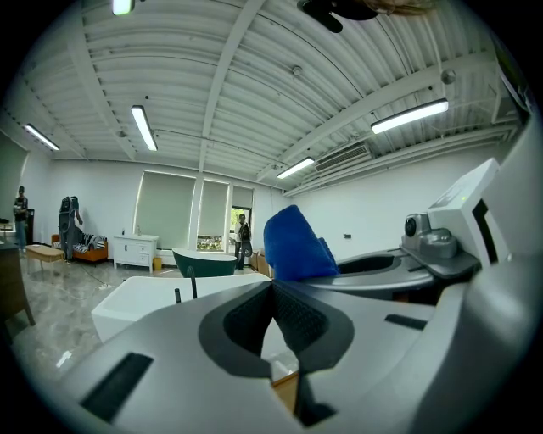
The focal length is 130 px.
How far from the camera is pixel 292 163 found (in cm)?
305.7

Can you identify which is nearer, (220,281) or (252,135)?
(220,281)

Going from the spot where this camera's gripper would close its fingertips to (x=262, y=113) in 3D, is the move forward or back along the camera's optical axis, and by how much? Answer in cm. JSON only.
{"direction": "forward", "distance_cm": 154.0}

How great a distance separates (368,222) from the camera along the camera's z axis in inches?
98.74

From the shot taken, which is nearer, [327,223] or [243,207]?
[327,223]

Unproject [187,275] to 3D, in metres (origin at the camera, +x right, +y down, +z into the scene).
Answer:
(-1.439, 0.978, 1.871)

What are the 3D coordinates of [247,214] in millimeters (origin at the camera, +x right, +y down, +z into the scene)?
(-766, -109, 4103)

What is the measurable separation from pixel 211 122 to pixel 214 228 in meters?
2.738

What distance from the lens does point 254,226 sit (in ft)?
13.176

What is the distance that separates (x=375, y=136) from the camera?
179.6cm

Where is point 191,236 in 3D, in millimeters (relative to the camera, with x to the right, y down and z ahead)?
(-2195, 493, 3197)

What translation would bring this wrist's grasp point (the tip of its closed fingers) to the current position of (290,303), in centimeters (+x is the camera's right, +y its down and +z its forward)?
(0.5, 0.4, -3.4)

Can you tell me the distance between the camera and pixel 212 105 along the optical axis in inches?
52.75

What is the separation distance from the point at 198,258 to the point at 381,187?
3899 millimetres

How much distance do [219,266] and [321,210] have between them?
3062 mm

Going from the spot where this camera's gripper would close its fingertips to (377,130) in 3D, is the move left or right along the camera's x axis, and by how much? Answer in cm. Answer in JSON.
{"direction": "right", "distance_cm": 151.5}

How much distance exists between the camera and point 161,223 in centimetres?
276.6

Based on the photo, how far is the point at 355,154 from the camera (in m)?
2.184

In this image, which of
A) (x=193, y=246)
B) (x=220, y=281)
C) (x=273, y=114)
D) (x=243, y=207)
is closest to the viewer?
(x=220, y=281)

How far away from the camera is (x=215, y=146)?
2453mm

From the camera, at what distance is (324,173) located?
3034mm

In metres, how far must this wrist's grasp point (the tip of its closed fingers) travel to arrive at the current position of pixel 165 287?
1.252

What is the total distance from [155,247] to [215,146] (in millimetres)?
2793

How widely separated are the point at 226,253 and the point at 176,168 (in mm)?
2830

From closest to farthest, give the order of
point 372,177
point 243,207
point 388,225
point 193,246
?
point 388,225 < point 372,177 < point 193,246 < point 243,207

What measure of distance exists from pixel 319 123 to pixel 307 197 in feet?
8.379

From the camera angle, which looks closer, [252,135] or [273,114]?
[273,114]
